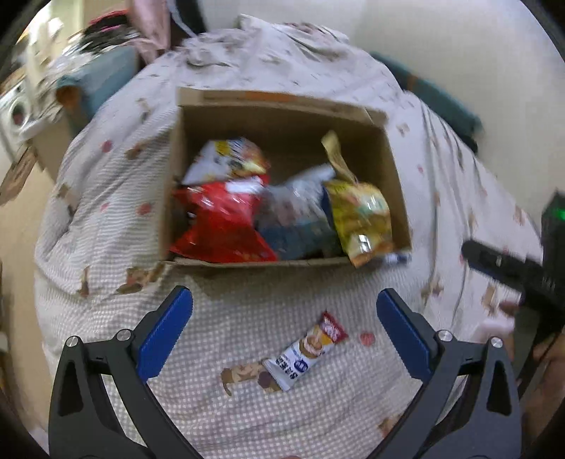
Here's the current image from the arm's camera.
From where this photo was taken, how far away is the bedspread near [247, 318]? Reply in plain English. The depth is 22.9 centimetres.
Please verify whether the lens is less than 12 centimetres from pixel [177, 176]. No
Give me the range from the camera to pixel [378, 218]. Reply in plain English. 21.4 centimetres.
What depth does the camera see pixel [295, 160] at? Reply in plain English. Close to 33.2 centimetres.
